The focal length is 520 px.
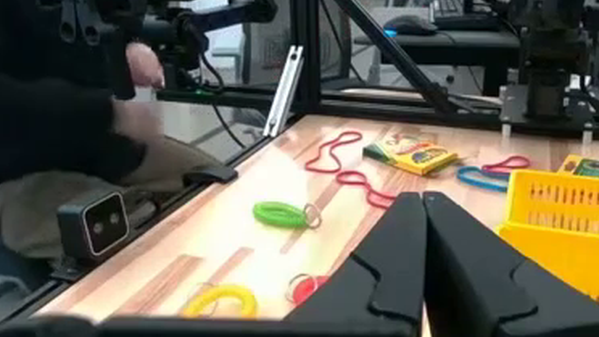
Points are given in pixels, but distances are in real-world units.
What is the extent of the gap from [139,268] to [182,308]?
7.5cm

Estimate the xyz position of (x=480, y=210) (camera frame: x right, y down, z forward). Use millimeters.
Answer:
(182, 42, 513)

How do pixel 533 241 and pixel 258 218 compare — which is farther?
pixel 258 218

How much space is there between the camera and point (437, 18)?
3.777ft

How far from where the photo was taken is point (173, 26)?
87.6cm

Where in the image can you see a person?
[0,87]

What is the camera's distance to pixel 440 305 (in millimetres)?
84

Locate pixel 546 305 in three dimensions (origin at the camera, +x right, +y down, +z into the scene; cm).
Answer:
(2.9, 1.6, 5.9)

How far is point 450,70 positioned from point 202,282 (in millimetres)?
813

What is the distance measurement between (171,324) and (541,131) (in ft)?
2.434

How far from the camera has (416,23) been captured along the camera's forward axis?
1.097 meters

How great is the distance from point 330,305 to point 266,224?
0.456 meters

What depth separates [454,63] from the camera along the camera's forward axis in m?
1.073

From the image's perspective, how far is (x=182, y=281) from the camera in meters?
0.442

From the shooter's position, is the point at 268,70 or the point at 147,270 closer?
the point at 147,270

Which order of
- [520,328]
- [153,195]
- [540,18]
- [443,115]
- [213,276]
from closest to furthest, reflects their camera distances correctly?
1. [520,328]
2. [213,276]
3. [540,18]
4. [153,195]
5. [443,115]

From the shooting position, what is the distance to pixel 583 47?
0.626m

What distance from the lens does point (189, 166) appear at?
65.7cm
